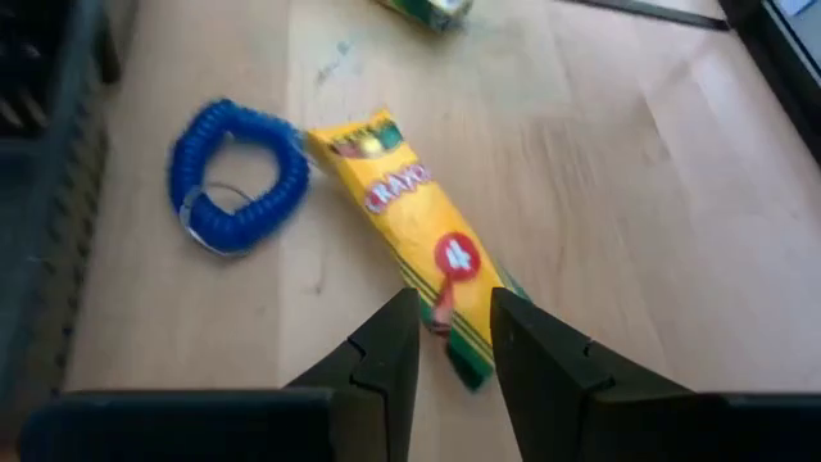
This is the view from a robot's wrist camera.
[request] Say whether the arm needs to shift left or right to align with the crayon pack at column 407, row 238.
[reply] left
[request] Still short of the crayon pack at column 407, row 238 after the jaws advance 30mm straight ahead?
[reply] No.
